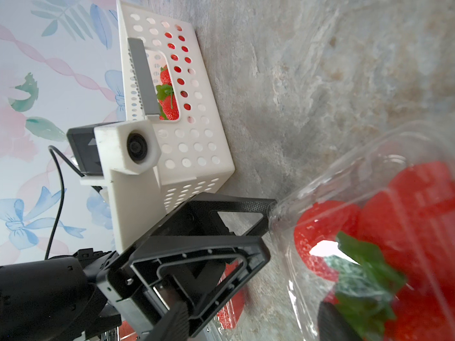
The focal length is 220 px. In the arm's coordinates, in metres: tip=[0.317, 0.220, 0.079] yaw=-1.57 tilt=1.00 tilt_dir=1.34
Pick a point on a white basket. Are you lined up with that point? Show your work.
White basket: at (196, 164)
Where the gripper would land if lowered vertically: (354, 261)
Offset right in the picture: about -0.145 m
Offset up in the picture: about 0.041 m
Picture right, in the arm's axes = (cos(yaw), sin(yaw)) = (cos(-1.57), sin(-1.57)) = (0.001, -1.000)
Picture up, in the arm's axes = (-sin(yaw), cos(yaw)) = (1.000, 0.001)
Move = offset right * picture right + offset up * picture up = -0.145 * (0.001, -1.000) + 0.041 * (1.000, 0.001) = (0.041, 0.145) m
Goal = tip + move = (0.317, 0.220) + (0.041, 0.145) = (0.358, 0.365) m
Distance to move = sqrt(0.041^2 + 0.145^2) = 0.151 m
Lined up (within 0.02 m)? 0.151 >= 0.02, so no
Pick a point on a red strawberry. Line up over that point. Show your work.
Red strawberry: at (328, 217)
Where the gripper would land if lowered vertically: (354, 261)
Offset right in the picture: about 0.004 m
Offset up in the picture: about 0.036 m
Picture right, in the arm's axes = (cos(yaw), sin(yaw)) = (cos(-1.57), sin(-1.57)) = (0.001, -1.000)
Picture up, in the arm's axes = (-sin(yaw), cos(yaw)) = (1.000, 0.001)
Move = offset right * picture right + offset up * picture up = 0.004 * (0.001, -1.000) + 0.036 * (1.000, 0.001) = (0.036, -0.004) m
Goal = tip + move = (0.317, 0.220) + (0.036, -0.004) = (0.353, 0.216) m
Distance to move = sqrt(0.036^2 + (-0.004)^2) = 0.036 m
Lined up before the move (within 0.02 m)? 0.036 >= 0.02, so no
